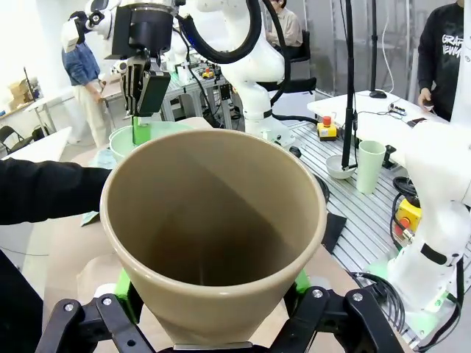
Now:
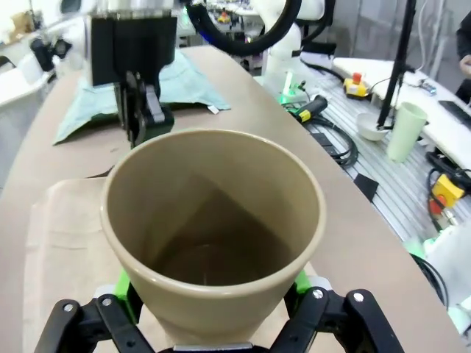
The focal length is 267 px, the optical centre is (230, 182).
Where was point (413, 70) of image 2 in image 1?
[385, 95]
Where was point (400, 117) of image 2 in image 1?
[361, 156]
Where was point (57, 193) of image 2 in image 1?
[94, 266]
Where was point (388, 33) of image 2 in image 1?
[364, 54]
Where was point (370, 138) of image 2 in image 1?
[340, 177]
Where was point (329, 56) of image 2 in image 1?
[311, 92]
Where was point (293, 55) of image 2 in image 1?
[265, 116]
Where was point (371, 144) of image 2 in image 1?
[342, 182]
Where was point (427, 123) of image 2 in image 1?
[393, 150]
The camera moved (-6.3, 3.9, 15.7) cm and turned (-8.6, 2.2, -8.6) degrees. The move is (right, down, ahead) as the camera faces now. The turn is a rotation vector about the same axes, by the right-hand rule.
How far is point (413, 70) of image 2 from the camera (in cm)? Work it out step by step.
In image 1: (385, 95)
Lens distortion: too large to triangulate
Depth ≈ 109.9 cm
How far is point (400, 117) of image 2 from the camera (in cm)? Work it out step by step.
In image 1: (361, 156)
Lens distortion: too large to triangulate
Depth ≈ 58.7 cm
